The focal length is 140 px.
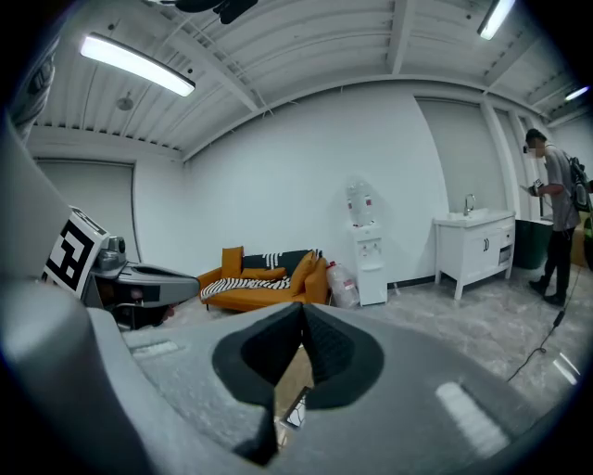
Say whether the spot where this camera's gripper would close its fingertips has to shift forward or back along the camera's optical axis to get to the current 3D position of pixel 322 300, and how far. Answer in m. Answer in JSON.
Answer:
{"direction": "forward", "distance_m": 1.208}

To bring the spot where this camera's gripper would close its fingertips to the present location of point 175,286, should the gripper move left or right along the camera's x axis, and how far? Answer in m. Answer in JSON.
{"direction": "left", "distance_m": 0.146}

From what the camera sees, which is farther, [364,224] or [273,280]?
[273,280]

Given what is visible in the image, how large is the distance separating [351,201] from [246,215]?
143.1 cm

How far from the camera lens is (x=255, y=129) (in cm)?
175.0

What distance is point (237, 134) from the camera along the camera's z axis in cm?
184.2

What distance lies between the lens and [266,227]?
188.2 cm

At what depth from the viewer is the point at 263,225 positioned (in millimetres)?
1891

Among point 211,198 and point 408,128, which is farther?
point 211,198

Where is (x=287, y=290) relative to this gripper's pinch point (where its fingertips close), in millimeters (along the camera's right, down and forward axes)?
(-139, 519, 1204)

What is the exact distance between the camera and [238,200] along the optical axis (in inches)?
77.15

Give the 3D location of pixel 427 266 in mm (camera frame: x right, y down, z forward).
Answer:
(1542, 423, 1366)

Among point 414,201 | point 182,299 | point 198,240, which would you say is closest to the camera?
point 182,299

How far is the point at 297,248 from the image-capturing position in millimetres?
1797

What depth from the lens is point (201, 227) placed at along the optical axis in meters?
2.262

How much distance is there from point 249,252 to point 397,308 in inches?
79.28

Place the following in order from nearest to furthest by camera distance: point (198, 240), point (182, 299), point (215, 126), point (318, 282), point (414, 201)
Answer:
point (182, 299), point (318, 282), point (414, 201), point (215, 126), point (198, 240)

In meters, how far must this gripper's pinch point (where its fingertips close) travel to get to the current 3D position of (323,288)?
1.401

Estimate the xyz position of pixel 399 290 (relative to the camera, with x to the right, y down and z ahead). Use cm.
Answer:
(118.9, 71.5, 144.4)

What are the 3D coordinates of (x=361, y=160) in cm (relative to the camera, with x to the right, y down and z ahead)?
(68.3, -83.6, 144.5)

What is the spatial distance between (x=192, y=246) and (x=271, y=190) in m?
2.084

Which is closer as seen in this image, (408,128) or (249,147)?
(408,128)

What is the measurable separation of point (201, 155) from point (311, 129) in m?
2.097

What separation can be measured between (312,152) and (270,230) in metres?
1.145

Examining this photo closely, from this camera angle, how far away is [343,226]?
1.606m

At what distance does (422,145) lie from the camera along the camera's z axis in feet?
3.952

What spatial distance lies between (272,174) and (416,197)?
5.872ft
